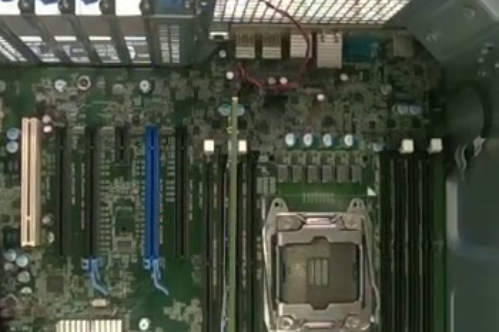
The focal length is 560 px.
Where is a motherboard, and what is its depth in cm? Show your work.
Position in the image: (134, 213)
Edges: (0, 264), (443, 242)
Apparent span = sqrt((443 - 0)^2 + (264 - 242)^2) = 444 px
True span: about 31.0 cm
Distance = focal length * true span / apparent span = 560 * 31.0 / 444 = 39.1 cm
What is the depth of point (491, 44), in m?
0.311
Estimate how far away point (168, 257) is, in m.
0.391
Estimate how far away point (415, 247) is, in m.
0.396
